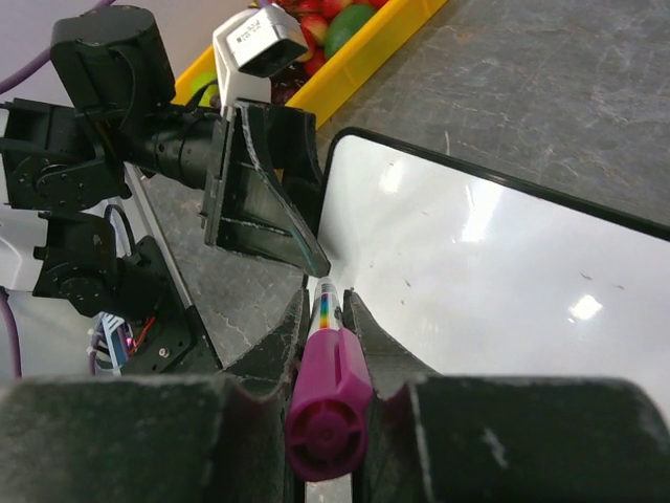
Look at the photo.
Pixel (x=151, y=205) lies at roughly 60.2 cm from the camera.
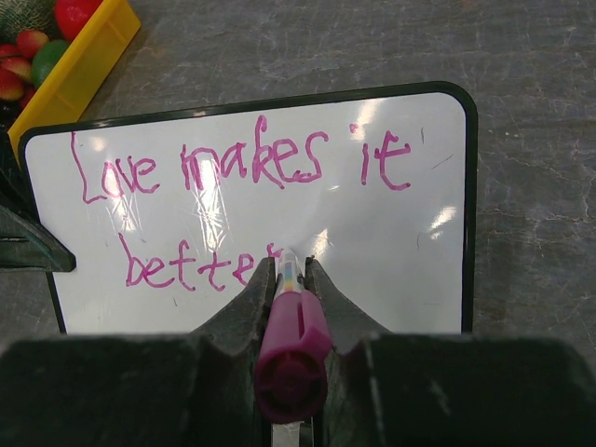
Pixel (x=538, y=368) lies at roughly 3.3 cm from the camera.
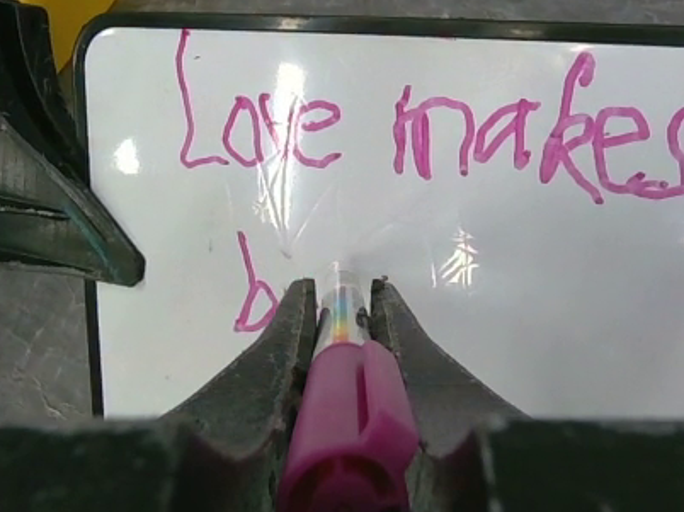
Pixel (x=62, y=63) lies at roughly 45.9 cm from the camera.
